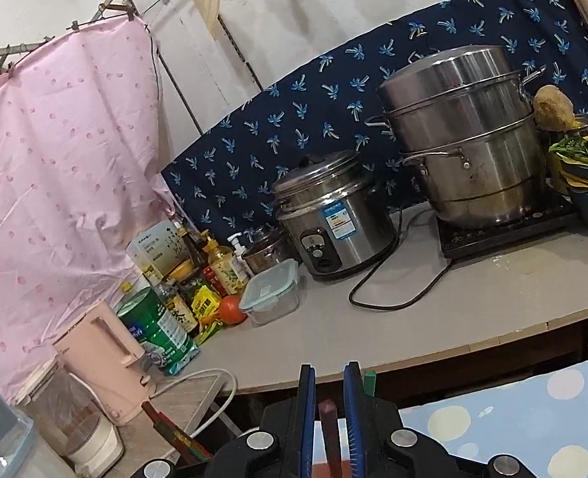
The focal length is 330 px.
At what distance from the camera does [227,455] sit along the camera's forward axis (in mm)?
66

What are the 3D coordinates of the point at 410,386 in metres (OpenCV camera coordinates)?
(0.181, 0.227, 0.459)

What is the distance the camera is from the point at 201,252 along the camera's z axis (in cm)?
105.9

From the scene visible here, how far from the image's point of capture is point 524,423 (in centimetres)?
25.2

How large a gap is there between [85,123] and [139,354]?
0.757 meters

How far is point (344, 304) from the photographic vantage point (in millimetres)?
657

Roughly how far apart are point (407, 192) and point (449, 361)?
2.094ft

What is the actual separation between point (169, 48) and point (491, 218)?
1.215m

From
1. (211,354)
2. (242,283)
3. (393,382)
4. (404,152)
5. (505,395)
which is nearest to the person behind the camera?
(505,395)

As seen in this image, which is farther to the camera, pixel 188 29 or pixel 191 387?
pixel 188 29

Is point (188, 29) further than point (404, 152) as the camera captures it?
Yes

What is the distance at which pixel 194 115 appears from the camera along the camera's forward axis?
1147 mm

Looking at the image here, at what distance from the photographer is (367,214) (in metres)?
0.727

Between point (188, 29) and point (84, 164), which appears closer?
point (84, 164)

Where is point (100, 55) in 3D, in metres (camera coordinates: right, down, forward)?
(-0.692, -0.678, 0.904)

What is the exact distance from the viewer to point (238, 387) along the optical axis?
1.866 feet

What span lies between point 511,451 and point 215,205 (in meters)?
1.119

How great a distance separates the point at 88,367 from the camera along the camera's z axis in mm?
563

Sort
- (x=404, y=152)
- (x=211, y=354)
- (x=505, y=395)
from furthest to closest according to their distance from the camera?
(x=211, y=354) > (x=404, y=152) > (x=505, y=395)

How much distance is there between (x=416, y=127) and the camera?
52.8 cm

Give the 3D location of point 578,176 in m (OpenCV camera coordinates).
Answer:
(0.442, -0.125, 0.381)

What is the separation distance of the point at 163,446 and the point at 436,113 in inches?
28.18

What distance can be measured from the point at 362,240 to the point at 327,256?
0.085 m
